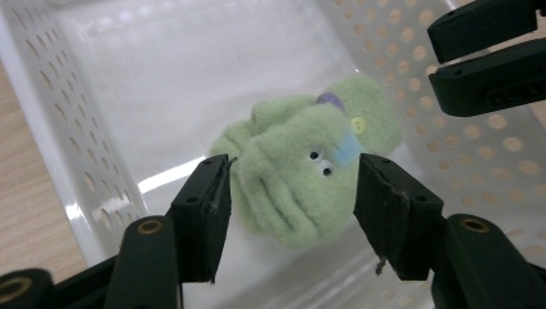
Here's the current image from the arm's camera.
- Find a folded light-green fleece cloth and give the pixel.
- [303, 170]
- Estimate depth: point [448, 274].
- 6 cm
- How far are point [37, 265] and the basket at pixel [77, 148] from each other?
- 9 cm
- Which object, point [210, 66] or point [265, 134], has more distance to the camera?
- point [210, 66]
